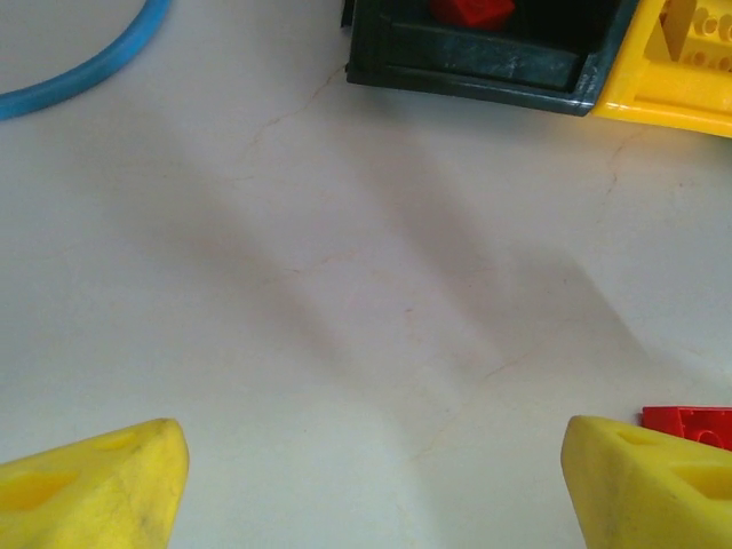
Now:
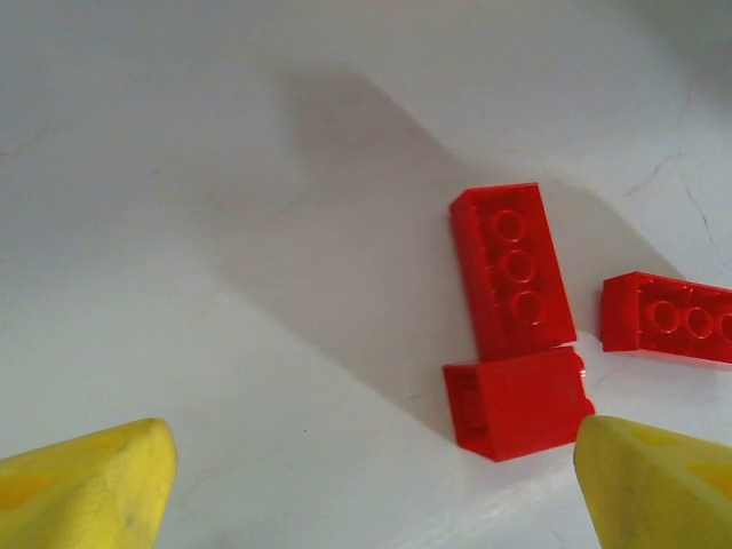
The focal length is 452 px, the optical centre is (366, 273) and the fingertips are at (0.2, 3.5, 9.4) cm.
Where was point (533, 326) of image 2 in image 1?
out of view
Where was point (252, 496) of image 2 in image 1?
out of view
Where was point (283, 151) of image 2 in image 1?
[509, 314]
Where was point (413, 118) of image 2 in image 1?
[614, 305]
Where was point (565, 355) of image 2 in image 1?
out of view
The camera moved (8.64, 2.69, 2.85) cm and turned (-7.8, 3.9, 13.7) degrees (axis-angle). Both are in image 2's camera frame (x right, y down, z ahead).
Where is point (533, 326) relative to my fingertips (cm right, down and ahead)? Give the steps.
Match in image 1: out of view, so can't triangulate
Depth by eye ≈ 16.6 cm
Right of the camera = (x - centre x) × depth / focal length = (533 - 366) × 16.6 / 452 = 6.1 cm
Down from the camera = (y - centre y) × depth / focal length = (326 - 273) × 16.6 / 452 = 1.9 cm
Offset = (right, down, depth) - fingertips = (6.1, 1.9, 16.6) - (0.2, 3.5, 9.4) = (5.9, -1.6, 7.2) cm
Between the fingers? no
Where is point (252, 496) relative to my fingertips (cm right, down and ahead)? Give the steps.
Match in image 1: out of view, so can't triangulate
Depth by eye ≈ 15.4 cm
Right of the camera = (x - centre x) × depth / focal length = (252 - 366) × 15.4 / 452 = -3.9 cm
Down from the camera = (y - centre y) × depth / focal length = (496 - 273) × 15.4 / 452 = 7.6 cm
Offset = (right, down, depth) - fingertips = (-3.9, 7.6, 15.4) - (0.2, 3.5, 9.4) = (-4.1, 4.1, 6.0) cm
Between the fingers? no
